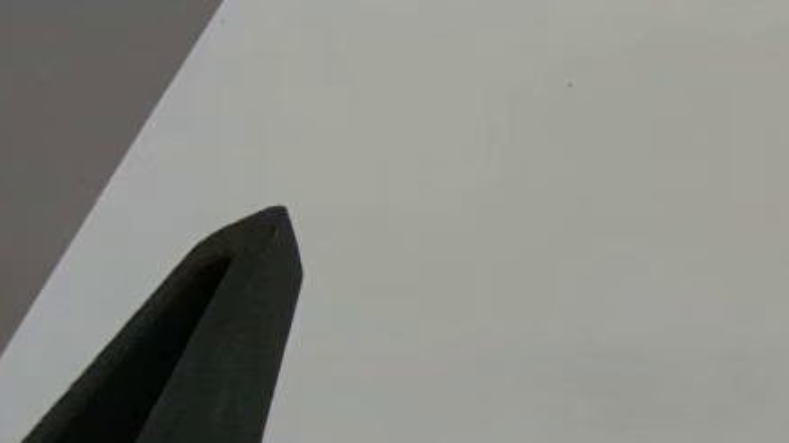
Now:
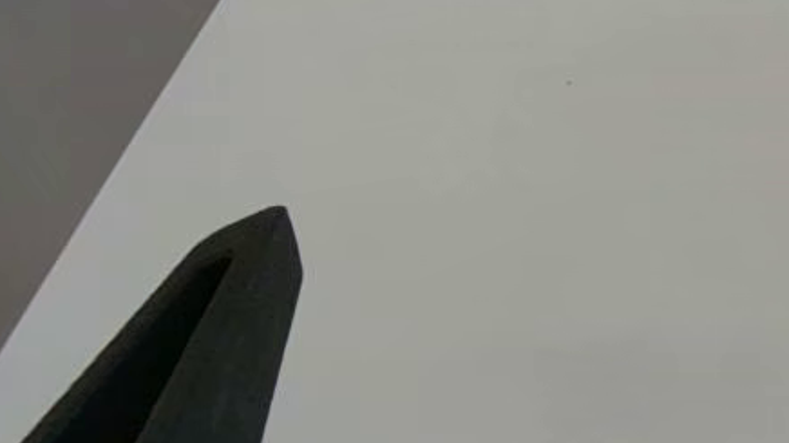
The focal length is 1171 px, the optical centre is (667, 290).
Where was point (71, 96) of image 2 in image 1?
[72, 100]
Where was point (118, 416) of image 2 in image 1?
on the gripper
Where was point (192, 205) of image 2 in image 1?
[193, 207]
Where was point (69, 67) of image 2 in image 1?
[70, 71]
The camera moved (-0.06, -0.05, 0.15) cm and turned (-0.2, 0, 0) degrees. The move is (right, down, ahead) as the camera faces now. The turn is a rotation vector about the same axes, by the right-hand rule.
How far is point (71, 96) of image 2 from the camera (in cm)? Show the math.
Same point in image 1: (72, 100)
Lens distortion: small
Corrected for the turn = (72, 100) rotated by (0.2, 0, 0) degrees = (72, 96)
Parallax in x = 72 - 71 = 1 px, too small to triangulate
Estimated depth: about 80.7 cm
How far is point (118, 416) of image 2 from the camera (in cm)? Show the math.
Same point in image 1: it moves with the camera, so can't triangulate
Estimated depth: about 9.1 cm
